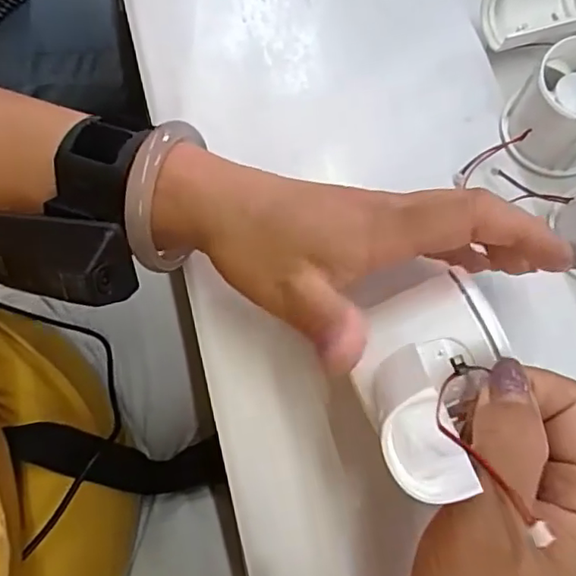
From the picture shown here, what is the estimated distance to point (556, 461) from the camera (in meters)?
0.184

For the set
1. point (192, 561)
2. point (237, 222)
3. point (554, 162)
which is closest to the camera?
point (237, 222)

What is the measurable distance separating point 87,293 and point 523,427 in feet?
0.550

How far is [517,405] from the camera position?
0.579 ft

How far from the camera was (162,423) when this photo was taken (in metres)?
0.459

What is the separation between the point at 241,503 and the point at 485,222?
0.168 metres

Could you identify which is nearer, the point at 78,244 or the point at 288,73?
the point at 78,244

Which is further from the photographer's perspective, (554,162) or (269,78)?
(269,78)

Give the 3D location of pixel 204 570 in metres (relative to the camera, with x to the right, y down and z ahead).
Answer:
(-0.056, 0.191, 0.400)

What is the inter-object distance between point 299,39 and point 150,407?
28.8cm

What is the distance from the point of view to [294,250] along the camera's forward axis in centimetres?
22.4

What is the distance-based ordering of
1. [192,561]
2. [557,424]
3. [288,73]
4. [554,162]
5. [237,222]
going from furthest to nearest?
[192,561] → [288,73] → [554,162] → [237,222] → [557,424]

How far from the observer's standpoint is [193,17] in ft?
1.153

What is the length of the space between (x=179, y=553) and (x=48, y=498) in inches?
4.83

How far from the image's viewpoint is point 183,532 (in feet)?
1.382

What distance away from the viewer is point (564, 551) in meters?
0.167

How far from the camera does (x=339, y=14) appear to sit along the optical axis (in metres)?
0.345

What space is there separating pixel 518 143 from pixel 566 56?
0.161ft

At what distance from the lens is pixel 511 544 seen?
164 mm

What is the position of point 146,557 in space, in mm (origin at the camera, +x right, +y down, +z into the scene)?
(-96, 183, 404)

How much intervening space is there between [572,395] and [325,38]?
0.823 ft

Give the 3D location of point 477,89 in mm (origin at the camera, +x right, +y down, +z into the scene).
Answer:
(111, -116, 326)

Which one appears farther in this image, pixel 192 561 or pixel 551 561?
pixel 192 561
